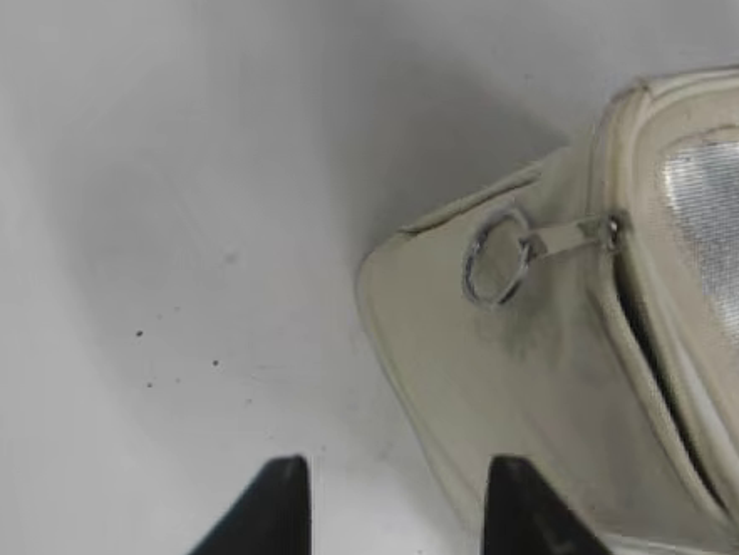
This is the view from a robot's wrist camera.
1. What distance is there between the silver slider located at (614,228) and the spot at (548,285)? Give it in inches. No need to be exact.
1 inch
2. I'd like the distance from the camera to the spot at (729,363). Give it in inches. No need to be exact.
8 inches
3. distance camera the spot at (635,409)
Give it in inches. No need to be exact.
8 inches
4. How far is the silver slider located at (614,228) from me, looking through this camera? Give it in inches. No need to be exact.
8 inches
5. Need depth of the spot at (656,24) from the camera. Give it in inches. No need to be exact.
17 inches
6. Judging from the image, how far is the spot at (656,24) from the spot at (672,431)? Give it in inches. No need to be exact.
12 inches
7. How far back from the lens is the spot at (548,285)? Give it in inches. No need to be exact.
8 inches
